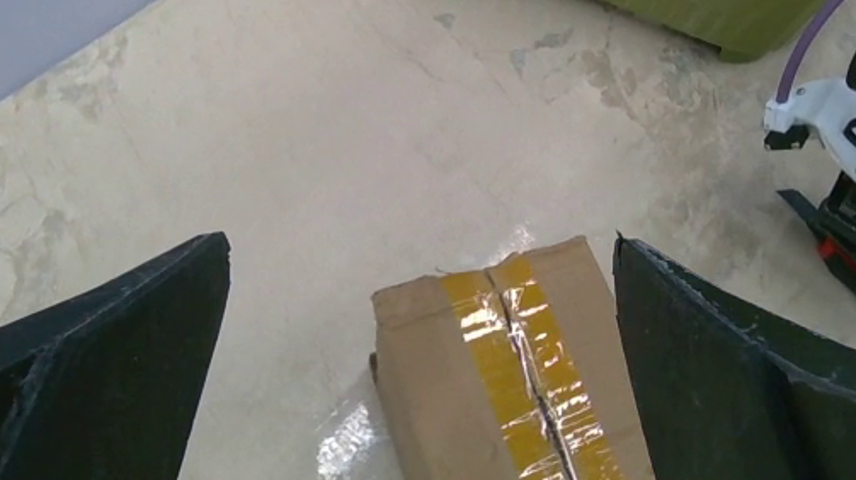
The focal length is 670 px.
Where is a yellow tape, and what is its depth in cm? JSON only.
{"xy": [570, 475], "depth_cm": 27.5}
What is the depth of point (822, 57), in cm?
61.0
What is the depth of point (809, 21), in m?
0.531
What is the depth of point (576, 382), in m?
0.295
